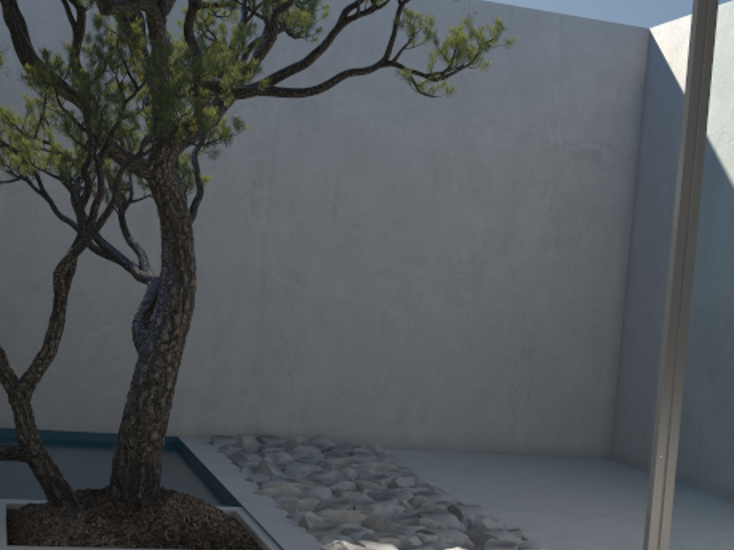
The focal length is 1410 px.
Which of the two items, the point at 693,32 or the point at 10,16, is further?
the point at 10,16

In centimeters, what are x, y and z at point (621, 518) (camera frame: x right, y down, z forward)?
(116, 112, 639)

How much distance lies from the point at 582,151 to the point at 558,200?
1.16 feet

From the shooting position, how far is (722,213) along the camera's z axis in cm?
260

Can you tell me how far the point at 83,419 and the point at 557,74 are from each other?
11.5 ft

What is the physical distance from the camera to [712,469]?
103 inches

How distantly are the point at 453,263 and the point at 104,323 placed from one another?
6.77 feet

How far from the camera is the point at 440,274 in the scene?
8590mm

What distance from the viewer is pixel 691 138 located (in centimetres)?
257

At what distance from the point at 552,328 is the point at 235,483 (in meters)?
2.87

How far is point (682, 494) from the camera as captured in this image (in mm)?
2592

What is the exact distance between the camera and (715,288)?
260 cm

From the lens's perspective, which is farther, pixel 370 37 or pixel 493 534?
pixel 370 37

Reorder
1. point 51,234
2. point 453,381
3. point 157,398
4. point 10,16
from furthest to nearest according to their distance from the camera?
point 453,381, point 51,234, point 157,398, point 10,16

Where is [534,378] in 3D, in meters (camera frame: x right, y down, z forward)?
(1.05, 0.64, 8.75)

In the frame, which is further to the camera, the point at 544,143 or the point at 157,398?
the point at 544,143

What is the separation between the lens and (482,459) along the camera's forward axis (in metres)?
8.27

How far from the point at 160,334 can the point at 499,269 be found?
3.80 m

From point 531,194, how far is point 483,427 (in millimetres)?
1474

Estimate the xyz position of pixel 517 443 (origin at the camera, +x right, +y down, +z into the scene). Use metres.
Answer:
(0.93, 1.05, 8.73)

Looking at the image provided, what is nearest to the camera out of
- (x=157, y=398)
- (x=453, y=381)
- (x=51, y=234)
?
(x=157, y=398)

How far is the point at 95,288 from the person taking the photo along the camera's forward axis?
8.11m

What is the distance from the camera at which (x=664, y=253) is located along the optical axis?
330 inches
